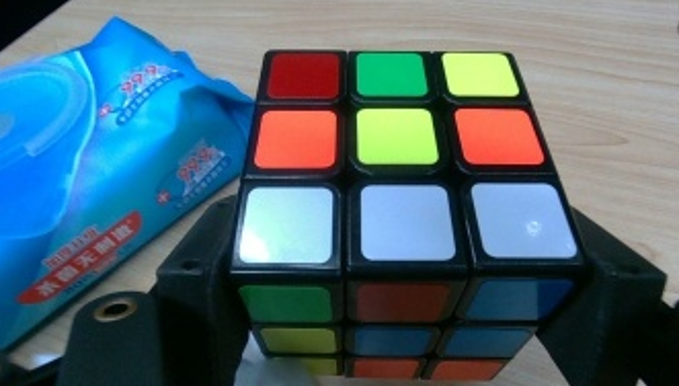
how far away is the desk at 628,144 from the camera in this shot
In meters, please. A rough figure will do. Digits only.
0.22
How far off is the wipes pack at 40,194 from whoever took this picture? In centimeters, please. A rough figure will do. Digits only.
19
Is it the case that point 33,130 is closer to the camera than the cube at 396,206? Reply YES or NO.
NO
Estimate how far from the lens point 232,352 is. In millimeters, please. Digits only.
77
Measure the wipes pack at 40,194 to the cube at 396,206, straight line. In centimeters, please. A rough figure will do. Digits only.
18
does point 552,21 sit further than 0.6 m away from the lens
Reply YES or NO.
NO
